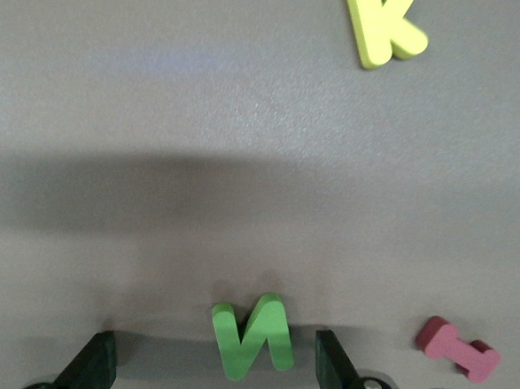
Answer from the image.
* **fingertips to the green letter near (252, 336):** 1.3 inches
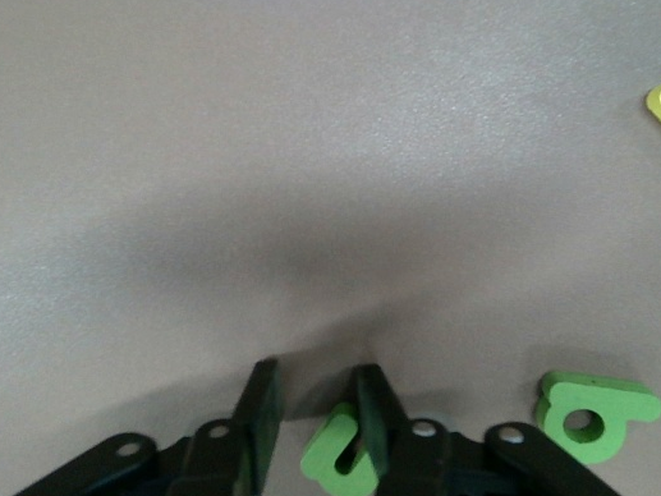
* **fingertips to the green letter near (342, 459):** 0.9 inches
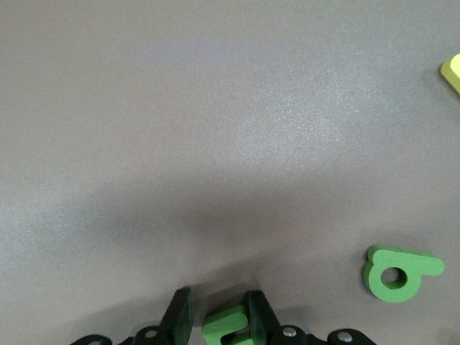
* **fingertips to the small green letter near (228, 334):** 0.6 inches
